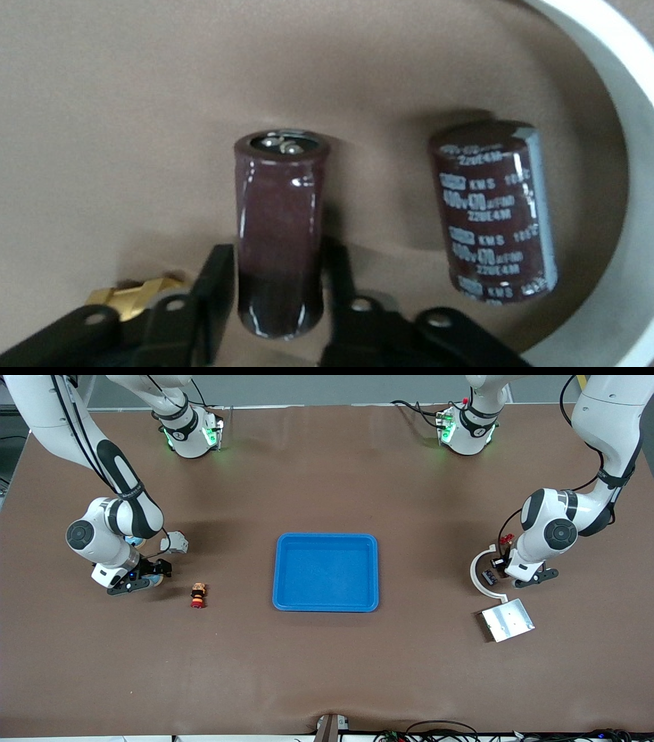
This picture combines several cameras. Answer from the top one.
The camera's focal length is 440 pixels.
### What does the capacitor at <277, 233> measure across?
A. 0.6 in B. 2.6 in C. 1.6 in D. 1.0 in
D.

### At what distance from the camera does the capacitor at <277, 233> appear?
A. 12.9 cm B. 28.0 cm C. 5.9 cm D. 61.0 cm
A.

